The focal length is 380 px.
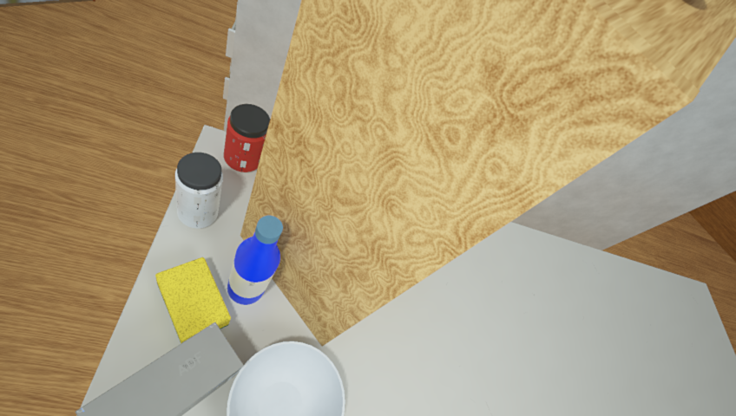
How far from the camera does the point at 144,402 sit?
1.437 feet

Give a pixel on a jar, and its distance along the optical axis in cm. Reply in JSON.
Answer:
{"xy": [246, 137], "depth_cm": 65.2}

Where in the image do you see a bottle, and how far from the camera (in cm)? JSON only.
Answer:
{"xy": [255, 262], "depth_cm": 49.3}

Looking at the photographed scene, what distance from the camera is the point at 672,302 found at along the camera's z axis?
1.05 metres

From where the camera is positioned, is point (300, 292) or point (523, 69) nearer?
point (523, 69)

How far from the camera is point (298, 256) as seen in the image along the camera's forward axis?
54.1cm

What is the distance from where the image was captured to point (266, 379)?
57.6 centimetres

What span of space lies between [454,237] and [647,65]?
0.563 ft

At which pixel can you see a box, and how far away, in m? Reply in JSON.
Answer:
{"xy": [172, 380], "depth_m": 0.458}

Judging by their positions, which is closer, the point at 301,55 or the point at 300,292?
the point at 301,55

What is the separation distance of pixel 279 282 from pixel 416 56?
47.8 cm

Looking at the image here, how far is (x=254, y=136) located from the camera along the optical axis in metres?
0.65

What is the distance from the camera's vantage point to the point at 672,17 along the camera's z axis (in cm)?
22.5

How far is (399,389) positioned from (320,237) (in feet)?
1.14

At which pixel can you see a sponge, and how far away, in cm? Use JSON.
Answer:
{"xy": [192, 298], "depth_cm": 56.1}

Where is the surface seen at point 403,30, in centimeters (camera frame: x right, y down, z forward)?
(2.4, -11.9, 25.6)

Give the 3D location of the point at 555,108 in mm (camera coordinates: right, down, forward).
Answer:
(103, -55, 210)

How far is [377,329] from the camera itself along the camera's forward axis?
2.254ft

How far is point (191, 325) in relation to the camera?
544 millimetres

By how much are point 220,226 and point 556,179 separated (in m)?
0.58

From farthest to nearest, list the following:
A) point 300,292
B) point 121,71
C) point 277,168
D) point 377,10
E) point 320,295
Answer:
point 121,71, point 300,292, point 320,295, point 277,168, point 377,10
